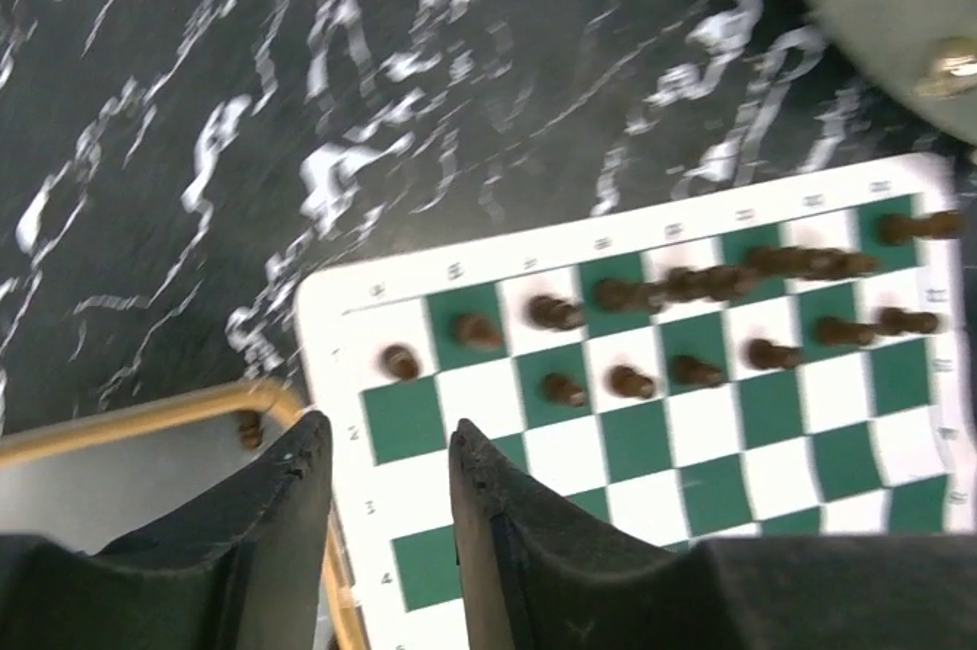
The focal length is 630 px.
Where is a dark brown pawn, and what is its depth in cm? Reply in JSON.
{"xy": [629, 382], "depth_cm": 29.6}
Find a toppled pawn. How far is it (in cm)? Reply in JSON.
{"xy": [900, 321], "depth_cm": 30.9}
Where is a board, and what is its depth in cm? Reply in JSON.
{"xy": [827, 448], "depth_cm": 32.5}
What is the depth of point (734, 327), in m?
0.313
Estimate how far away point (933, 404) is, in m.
0.330
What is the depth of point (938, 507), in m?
0.336
